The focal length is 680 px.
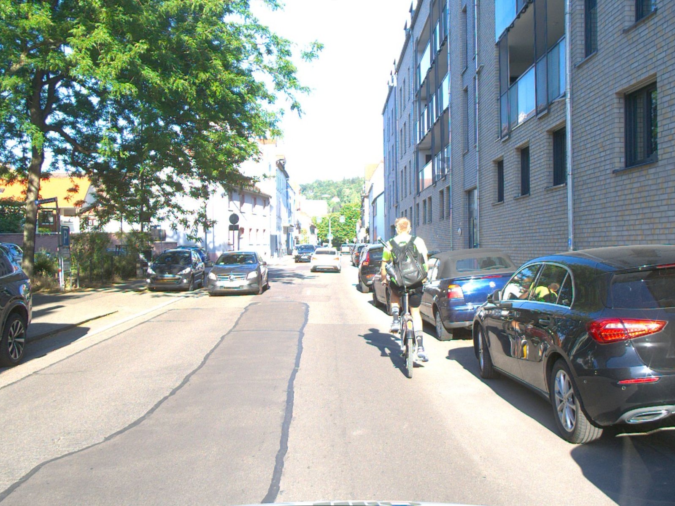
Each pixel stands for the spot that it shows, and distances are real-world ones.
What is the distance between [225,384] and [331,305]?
35.1ft

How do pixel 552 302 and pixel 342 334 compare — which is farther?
pixel 342 334

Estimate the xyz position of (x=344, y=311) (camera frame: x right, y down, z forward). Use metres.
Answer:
(0.16, 1.35, 16.47)

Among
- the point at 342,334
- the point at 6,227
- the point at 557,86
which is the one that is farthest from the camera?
the point at 6,227

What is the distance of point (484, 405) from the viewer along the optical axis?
6803 mm

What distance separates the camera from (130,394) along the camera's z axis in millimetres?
7583

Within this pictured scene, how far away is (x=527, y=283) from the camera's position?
6.85 meters

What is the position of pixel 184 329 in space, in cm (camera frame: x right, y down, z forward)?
(-303, 146, 1349)

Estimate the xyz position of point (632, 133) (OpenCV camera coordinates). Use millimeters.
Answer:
(4993, -1926, 11573)

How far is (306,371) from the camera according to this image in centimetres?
860

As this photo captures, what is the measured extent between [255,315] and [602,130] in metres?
8.23

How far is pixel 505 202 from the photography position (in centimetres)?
1914

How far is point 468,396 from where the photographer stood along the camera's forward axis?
7.18 m

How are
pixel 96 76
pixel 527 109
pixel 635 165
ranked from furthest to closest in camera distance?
pixel 527 109, pixel 96 76, pixel 635 165

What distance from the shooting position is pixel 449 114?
91.7 feet

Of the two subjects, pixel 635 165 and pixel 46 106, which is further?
pixel 46 106

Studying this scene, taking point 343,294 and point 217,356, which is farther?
point 343,294

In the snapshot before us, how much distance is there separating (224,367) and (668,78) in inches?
294

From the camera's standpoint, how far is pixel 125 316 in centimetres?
1682

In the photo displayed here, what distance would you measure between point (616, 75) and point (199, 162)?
15.4 m

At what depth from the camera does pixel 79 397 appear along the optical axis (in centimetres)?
757

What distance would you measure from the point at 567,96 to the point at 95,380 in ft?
33.5

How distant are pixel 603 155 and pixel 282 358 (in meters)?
6.85
